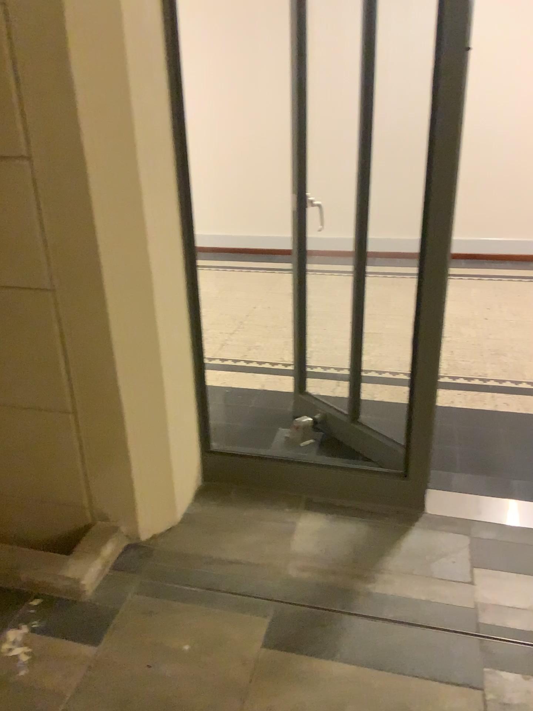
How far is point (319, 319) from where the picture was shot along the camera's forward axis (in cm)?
329

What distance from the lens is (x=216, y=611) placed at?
181cm

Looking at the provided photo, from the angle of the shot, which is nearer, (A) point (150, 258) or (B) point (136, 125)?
(B) point (136, 125)

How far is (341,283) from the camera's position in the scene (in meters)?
3.26

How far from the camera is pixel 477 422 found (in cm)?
281

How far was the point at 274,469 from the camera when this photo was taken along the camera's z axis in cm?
237

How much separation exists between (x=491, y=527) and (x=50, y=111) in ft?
6.46

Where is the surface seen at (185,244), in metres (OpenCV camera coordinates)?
(-0.27, -0.36, 2.03)

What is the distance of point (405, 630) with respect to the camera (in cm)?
171

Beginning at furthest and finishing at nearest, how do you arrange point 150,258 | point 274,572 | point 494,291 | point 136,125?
point 494,291 > point 274,572 > point 150,258 > point 136,125

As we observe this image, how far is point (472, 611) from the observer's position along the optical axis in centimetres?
177

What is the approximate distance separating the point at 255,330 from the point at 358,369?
1.74 metres

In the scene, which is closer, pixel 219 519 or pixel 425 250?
pixel 425 250

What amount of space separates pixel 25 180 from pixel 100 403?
2.37ft

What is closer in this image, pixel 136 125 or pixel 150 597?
pixel 136 125

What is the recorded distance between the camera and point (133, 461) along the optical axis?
2.00m

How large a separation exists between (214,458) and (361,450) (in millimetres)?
620

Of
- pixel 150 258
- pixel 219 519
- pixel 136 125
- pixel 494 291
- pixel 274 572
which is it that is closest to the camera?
pixel 136 125

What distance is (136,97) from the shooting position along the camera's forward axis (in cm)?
166

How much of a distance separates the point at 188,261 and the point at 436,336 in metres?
0.88

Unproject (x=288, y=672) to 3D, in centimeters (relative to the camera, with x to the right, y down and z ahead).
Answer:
(6, 88, 160)

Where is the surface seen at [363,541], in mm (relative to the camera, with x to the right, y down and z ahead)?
(346, 681, 2072)

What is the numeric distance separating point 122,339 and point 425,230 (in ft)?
3.34
